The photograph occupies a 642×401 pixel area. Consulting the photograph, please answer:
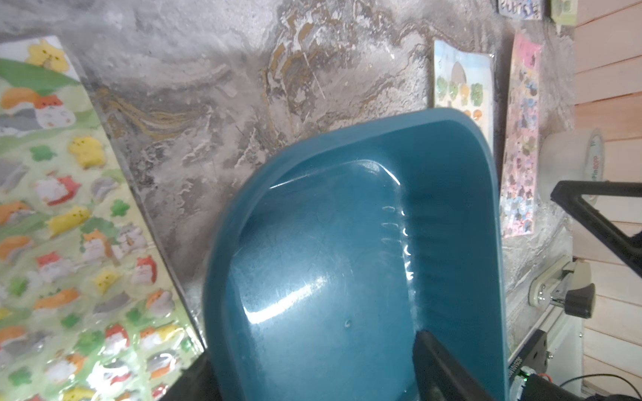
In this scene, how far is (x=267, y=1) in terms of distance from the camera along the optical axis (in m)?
0.134

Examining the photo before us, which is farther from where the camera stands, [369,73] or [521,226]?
[521,226]

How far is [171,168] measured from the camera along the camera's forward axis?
0.386 feet

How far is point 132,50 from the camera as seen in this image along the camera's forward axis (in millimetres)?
107

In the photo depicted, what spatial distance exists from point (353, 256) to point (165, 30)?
15.2 centimetres

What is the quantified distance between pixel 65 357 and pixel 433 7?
0.989ft

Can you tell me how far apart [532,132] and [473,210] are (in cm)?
24.7

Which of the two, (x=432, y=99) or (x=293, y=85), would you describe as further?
(x=432, y=99)

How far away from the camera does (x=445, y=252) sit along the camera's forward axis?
0.174 m

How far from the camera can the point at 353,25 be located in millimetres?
164

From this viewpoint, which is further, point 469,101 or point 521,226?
point 521,226

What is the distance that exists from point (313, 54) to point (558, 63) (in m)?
0.399

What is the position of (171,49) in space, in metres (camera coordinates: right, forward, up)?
(-0.067, 0.114, 0.064)

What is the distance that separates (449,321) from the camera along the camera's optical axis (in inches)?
7.34

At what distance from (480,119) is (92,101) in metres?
0.297

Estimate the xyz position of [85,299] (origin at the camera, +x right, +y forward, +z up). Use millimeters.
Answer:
(-98, 105, -38)

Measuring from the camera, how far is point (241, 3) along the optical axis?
5.03 inches

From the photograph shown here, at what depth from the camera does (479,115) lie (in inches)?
9.83

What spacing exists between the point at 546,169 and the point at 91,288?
1.516 feet

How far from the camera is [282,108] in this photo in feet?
0.470

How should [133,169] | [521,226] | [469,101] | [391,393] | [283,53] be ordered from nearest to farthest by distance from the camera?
[133,169] → [283,53] → [391,393] → [469,101] → [521,226]

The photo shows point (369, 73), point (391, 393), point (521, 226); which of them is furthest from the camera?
point (521, 226)

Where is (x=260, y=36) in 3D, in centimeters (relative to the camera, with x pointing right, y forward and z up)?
(-3.2, 13.4, 8.2)
